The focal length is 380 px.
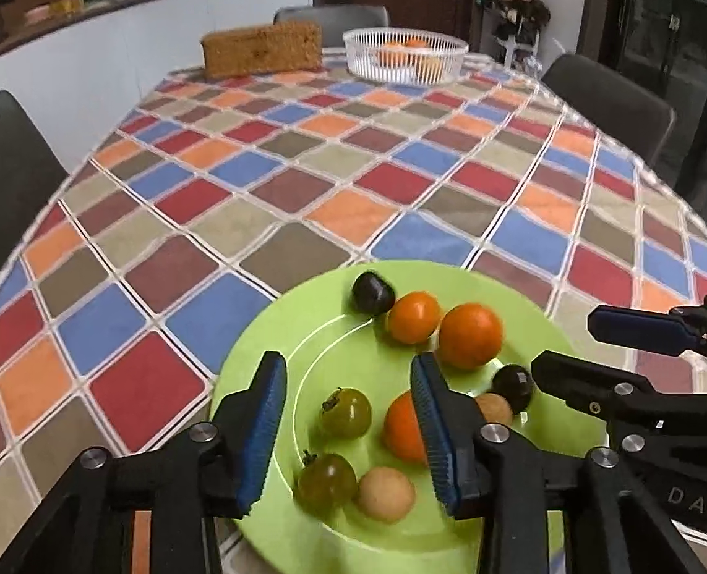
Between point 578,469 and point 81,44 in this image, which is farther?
point 81,44

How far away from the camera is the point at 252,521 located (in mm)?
149

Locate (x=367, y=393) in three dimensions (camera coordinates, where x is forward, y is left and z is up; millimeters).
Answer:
(215, -8, -62)

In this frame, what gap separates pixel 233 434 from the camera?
0.281 ft

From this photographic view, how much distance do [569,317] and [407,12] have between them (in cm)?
225.9

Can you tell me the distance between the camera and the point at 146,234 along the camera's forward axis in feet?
1.059

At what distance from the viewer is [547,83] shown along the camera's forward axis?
0.686m

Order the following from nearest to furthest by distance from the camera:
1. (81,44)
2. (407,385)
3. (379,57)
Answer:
(407,385) < (379,57) < (81,44)

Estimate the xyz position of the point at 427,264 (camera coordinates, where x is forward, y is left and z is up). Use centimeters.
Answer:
(26.8, -5.3, 1.6)

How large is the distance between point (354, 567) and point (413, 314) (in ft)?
0.471

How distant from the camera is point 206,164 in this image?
41.5 cm

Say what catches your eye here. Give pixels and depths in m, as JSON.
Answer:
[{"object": "green plate", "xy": [291, 340], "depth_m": 0.227}, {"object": "large orange", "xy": [471, 334], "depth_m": 0.199}, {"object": "brown woven box", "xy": [261, 47], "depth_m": 0.653}, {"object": "white basket", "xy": [406, 56], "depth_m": 0.611}]

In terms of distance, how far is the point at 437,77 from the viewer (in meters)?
0.643

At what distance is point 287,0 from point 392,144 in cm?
147.7

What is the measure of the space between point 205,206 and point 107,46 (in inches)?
57.79

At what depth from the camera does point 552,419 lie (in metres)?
0.191

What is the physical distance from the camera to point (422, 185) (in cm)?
38.1
